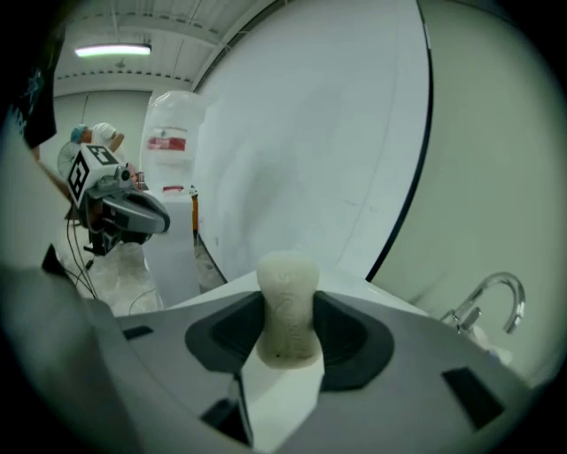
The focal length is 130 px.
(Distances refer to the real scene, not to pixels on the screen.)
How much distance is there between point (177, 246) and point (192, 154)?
488 mm

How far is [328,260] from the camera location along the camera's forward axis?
419 millimetres

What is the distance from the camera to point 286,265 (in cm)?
11.3

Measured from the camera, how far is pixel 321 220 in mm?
419

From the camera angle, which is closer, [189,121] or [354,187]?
[354,187]

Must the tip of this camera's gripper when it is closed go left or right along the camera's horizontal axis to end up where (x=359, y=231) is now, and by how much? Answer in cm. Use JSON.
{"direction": "right", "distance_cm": 21.3}

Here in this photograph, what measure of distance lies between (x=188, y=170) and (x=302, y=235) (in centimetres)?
65.7

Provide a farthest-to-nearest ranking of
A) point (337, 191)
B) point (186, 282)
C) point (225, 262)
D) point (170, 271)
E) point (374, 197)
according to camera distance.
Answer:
1. point (225, 262)
2. point (186, 282)
3. point (170, 271)
4. point (337, 191)
5. point (374, 197)

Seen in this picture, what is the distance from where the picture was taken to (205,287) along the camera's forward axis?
108.1cm

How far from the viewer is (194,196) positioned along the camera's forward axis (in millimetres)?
1375

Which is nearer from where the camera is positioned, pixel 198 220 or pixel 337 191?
pixel 337 191

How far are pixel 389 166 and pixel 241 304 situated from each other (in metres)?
0.399

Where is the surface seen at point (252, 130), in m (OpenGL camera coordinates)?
(-0.167, 0.488, -0.595)

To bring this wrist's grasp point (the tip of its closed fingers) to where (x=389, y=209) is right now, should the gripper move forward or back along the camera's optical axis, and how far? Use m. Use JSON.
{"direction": "forward", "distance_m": 0.179}

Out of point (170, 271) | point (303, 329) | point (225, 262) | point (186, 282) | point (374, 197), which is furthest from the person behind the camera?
point (225, 262)

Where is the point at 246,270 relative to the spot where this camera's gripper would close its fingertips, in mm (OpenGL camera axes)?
(-235, -233, -692)

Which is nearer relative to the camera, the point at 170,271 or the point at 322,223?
the point at 322,223

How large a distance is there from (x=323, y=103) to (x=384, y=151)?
10.19 inches

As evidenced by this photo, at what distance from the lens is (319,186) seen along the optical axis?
1.335 ft

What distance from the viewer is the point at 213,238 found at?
1153mm

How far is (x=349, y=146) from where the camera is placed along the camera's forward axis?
0.324 meters

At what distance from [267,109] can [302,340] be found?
769 mm

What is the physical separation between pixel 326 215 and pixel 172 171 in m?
0.719

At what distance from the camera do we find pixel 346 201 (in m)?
0.357

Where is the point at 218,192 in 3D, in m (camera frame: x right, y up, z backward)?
(-0.517, 0.252, -0.956)

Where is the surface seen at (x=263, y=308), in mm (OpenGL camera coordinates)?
(-19, -72, -105)

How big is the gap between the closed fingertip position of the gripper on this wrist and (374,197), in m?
0.335
